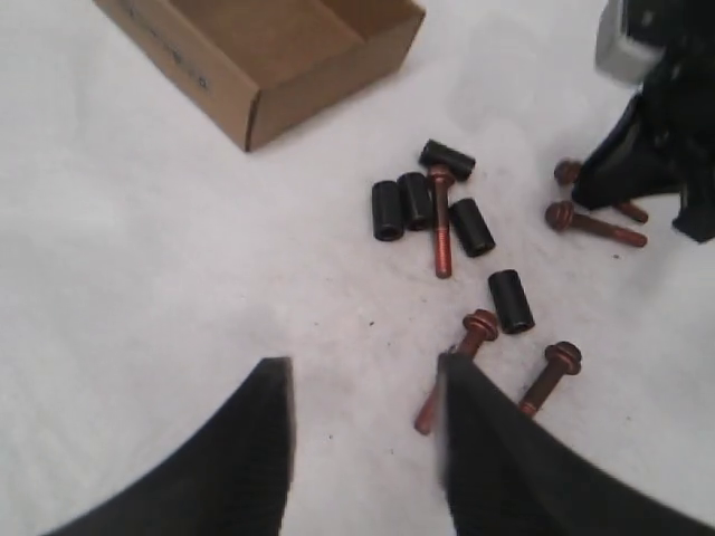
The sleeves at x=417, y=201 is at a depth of 32.0 centimetres.
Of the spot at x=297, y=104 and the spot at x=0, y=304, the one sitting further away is the spot at x=297, y=104.
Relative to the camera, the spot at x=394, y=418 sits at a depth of 26.4 centimetres.
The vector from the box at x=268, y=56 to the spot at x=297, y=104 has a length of 6.3 centimetres.
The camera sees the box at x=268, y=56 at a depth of 36.5 centimetres.
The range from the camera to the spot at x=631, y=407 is 30.5 centimetres.
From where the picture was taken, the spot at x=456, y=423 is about 10.0 centimetres away.
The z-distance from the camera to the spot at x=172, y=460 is 7.9 centimetres.
